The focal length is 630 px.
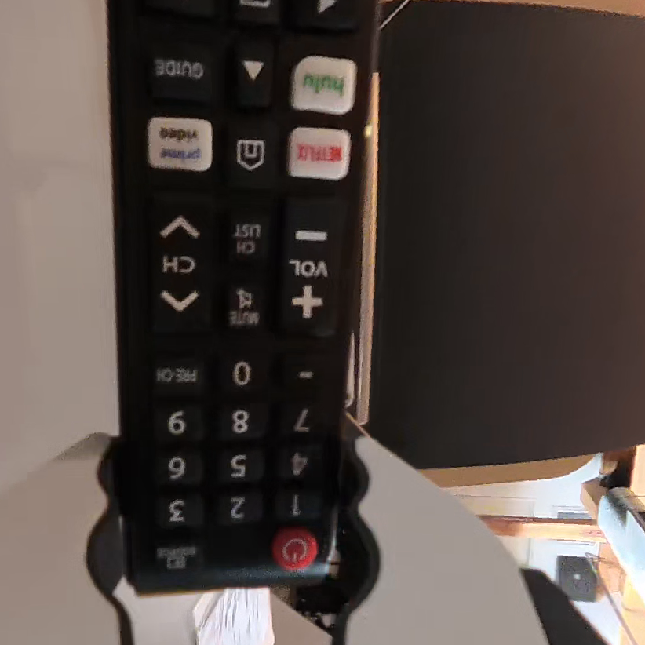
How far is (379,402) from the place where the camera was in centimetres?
44.6

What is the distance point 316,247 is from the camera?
118 mm

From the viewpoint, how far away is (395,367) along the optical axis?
1.469ft

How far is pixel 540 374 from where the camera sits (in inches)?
19.01

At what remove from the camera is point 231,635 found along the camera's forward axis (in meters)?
0.62

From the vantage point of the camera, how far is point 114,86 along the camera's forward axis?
0.353 ft

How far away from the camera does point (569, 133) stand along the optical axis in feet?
1.58

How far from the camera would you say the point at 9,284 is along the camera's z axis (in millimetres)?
299
